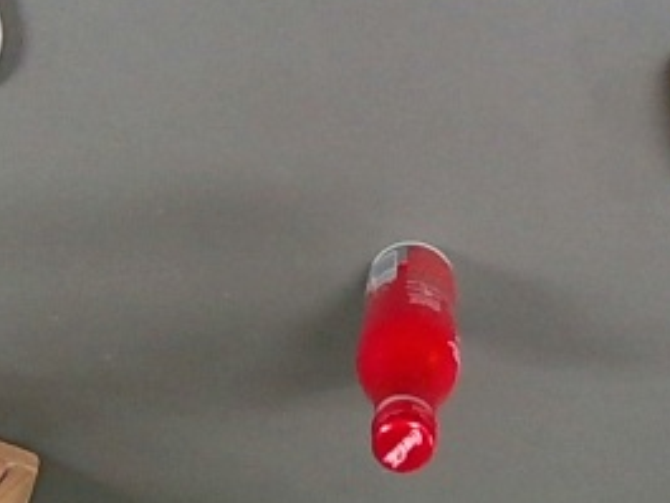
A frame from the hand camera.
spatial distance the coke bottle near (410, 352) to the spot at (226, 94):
195mm
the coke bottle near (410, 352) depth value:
461mm
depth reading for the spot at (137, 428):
642mm
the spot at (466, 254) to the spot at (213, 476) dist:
224mm
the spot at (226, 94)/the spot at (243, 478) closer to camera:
the spot at (226, 94)
